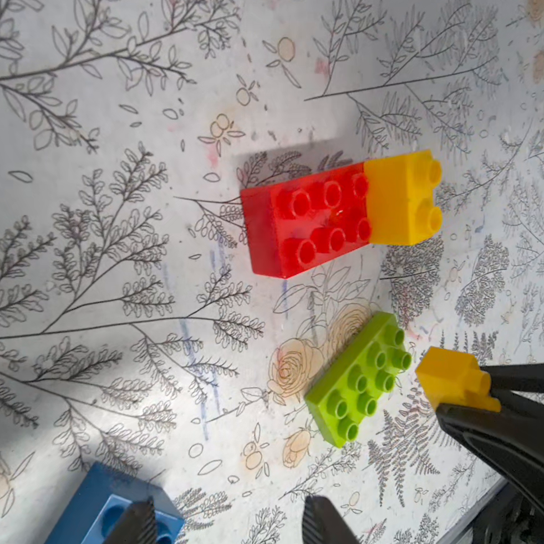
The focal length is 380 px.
How does the arm need to move the fingertips, in the gripper frame, to reach the red rectangular plastic brick at (304,218)? A rough figure will do. Write numbers in words.
right three centimetres; up five centimetres; forward seven centimetres

Whether the blue brick at (108,490) is to the gripper's right.
no

What's the horizontal offset of the lime-green studded brick at (359,377) from the tool tip in this view? A rough figure will do. Write numbers in words.
right six centimetres

